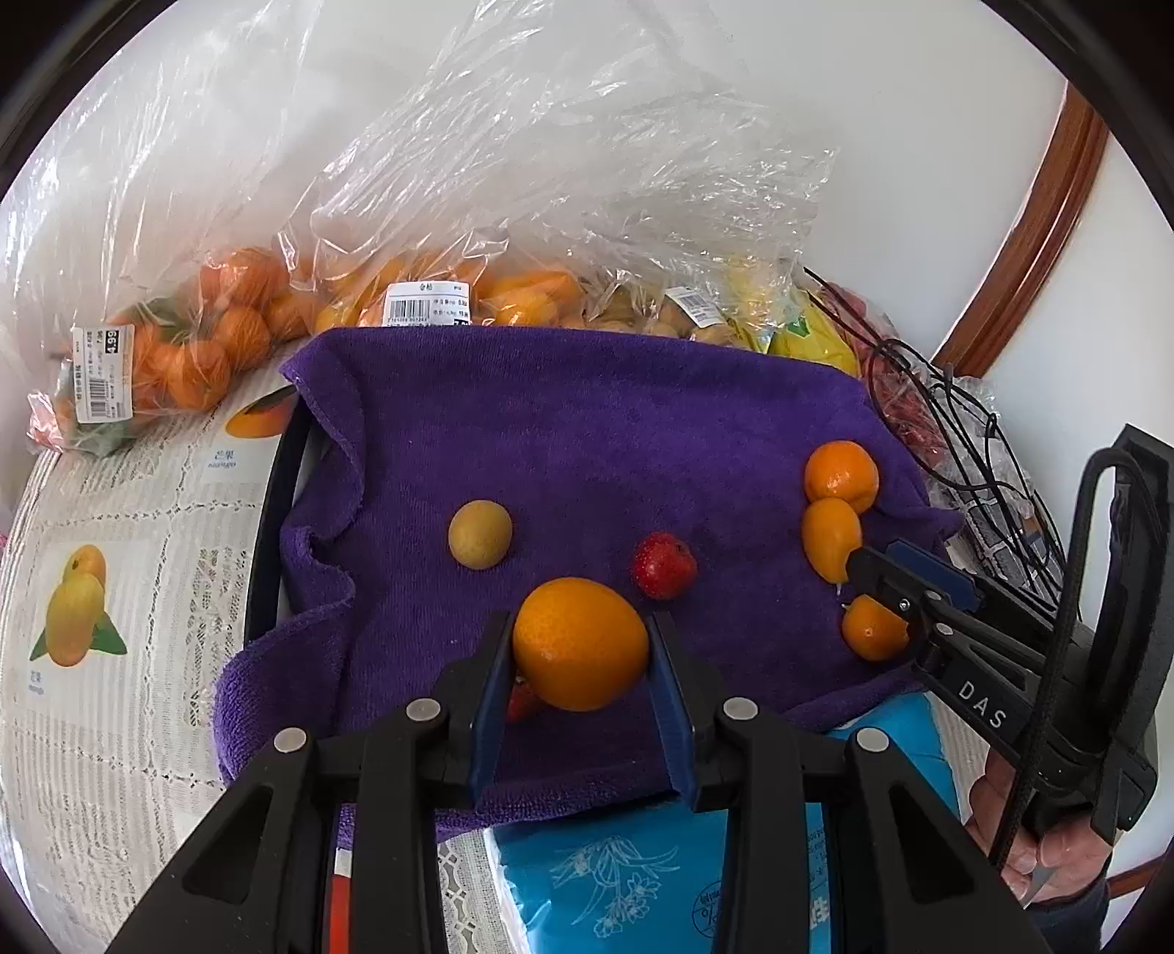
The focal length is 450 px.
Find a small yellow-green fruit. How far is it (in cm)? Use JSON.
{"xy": [479, 533], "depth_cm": 15.8}
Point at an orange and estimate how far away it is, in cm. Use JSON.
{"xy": [579, 646], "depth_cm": 9.9}
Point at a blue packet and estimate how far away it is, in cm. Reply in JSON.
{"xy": [630, 865], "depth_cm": 7.7}
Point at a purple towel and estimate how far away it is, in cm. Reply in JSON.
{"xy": [587, 425], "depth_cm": 22.9}
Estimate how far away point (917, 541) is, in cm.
20.9
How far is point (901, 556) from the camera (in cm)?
18.2
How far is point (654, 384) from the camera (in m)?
0.251
